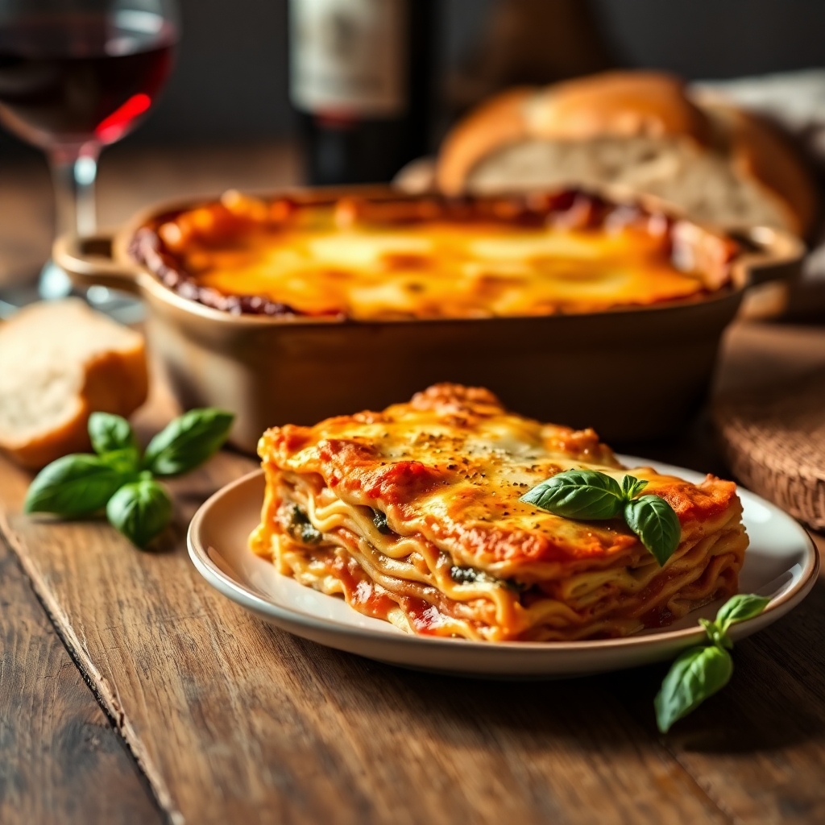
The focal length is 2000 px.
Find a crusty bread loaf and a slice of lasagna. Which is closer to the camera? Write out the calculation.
Crusty bread loaf: at (631, 151), depth ≈ 109.0 cm
Slice of lasagna: at (474, 524), depth ≈ 64.7 cm
Comparison: 64.7 < 109.0
Closer to the camera: slice of lasagna
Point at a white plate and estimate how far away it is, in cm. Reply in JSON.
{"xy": [380, 640], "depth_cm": 63.7}
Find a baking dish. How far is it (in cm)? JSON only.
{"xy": [417, 355], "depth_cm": 82.3}
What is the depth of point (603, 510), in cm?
65.4
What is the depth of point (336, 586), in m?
0.704
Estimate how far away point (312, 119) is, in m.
1.169
